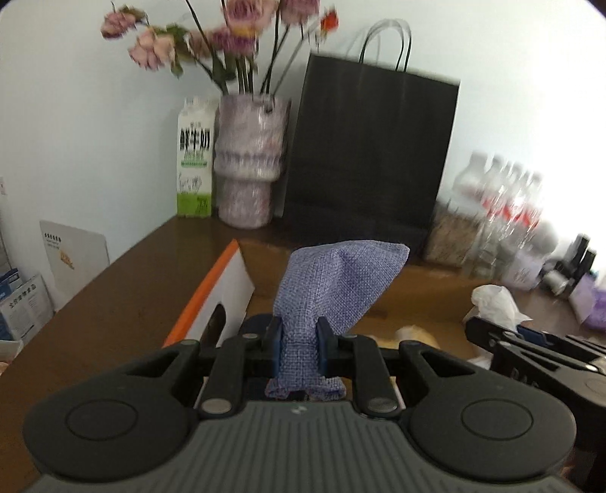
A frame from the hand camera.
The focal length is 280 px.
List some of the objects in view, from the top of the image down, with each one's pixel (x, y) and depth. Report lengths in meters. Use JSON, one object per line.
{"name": "pink flower", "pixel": [222, 39], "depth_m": 0.294}
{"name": "pink flower", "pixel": [200, 49], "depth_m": 0.386}
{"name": "pink flower", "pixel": [151, 51], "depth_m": 0.290}
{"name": "milk carton", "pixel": [196, 120], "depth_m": 0.456}
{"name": "ceramic flower vase", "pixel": [250, 145], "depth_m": 0.440}
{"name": "black paper bag", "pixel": [369, 149], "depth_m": 0.432}
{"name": "clear plastic bottle", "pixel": [469, 182], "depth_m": 0.514}
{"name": "clear plastic bottle", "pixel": [495, 187], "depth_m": 0.480}
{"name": "clear plastic bottle", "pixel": [514, 208], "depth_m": 0.478}
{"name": "clear plastic bottle", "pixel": [533, 211], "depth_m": 0.472}
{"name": "white card", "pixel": [76, 256], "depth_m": 0.788}
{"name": "cardboard box", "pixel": [245, 280], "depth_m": 0.322}
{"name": "white crumpled tissue", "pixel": [495, 304], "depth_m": 0.174}

